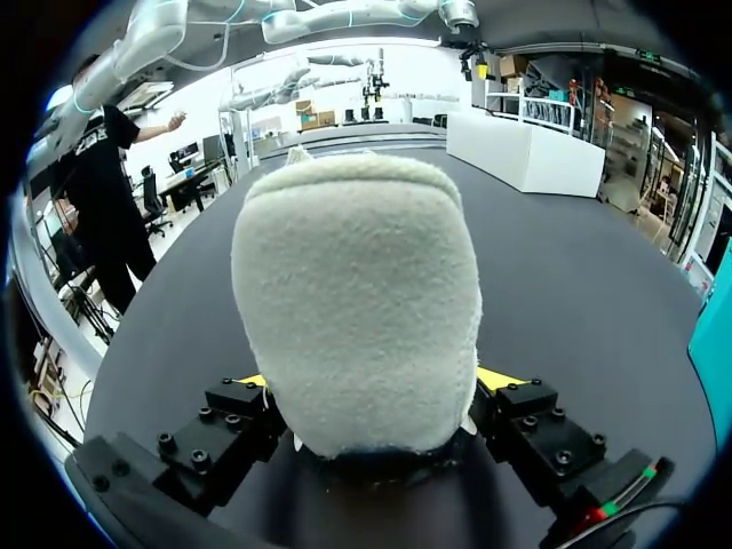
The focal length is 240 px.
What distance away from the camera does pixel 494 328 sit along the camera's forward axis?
0.163m

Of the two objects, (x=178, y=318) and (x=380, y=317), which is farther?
(x=178, y=318)

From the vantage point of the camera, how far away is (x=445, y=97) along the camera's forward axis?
305.7 cm

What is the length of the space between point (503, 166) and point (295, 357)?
531mm

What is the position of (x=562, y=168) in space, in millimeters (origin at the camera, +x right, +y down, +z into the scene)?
(377, -238, 361)

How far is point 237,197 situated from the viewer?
46.7 cm

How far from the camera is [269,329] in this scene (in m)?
0.056

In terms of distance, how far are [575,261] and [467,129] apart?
469mm

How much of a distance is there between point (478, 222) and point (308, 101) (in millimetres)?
4377

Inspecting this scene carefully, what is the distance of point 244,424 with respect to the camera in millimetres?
58

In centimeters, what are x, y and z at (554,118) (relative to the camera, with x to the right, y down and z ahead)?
(236.3, -225.7, 209.6)

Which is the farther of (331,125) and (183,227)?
(331,125)

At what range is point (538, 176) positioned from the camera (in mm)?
371

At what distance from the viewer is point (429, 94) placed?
301.9 cm

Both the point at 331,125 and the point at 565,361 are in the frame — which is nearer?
the point at 565,361

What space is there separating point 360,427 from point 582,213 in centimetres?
51.9

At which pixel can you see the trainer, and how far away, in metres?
(356, 297), 0.053 metres

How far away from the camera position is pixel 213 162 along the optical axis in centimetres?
151.3
